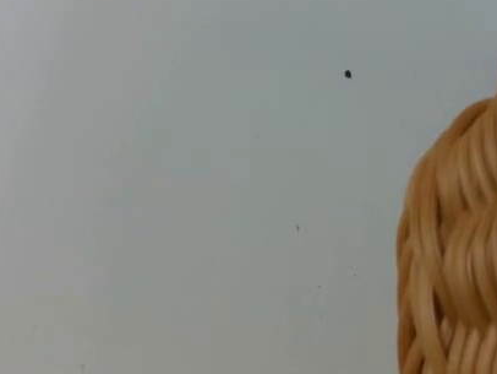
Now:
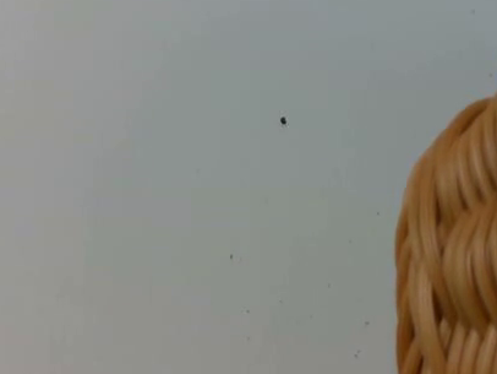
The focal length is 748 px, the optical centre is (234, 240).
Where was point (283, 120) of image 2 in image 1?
[349, 71]
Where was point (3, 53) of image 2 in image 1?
[41, 15]
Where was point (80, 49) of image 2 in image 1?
[123, 6]
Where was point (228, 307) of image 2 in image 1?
[299, 280]
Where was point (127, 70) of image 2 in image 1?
[176, 26]
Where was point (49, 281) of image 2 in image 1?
[106, 261]
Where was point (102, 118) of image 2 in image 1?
[151, 80]
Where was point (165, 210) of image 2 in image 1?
[226, 177]
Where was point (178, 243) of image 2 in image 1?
[241, 213]
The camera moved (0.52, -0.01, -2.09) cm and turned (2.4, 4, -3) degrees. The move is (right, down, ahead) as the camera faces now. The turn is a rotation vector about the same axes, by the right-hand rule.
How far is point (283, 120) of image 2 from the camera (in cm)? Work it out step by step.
In image 1: (349, 71)
Lens distortion: small
With the camera's turn undone = (349, 71) rotated by (-2.4, -4, 3) degrees = (303, 110)
Shift in x = 303 - 283 = 20 px
Pixels from centre = 303 - 234 = 69 px
Depth = (focal length · move right - pixels from centre · move ahead) / shift = (748 · 0.52 - 69 · (-2.09)) / 20 = (388.96 - (-144.21)) / 20 = 533.17 / 20 = 26.7 cm
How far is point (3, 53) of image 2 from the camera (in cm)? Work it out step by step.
In image 1: (41, 15)
Lens distortion: small
With the camera's turn undone = (41, 15) rotated by (-2.4, -4, 3) degrees = (-2, 33)
Shift in y = 33 - 53 = -20 px
Pixels from centre = 33 - 240 = -207 px
Depth = (focal length · move down - pixels from centre · move ahead) / shift = (748 · (-0.01) - (-207) · (-2.09)) / (-20) = (-7.48 - 432.63) / (-20) = -440.11 / (-20) = 22.0 cm
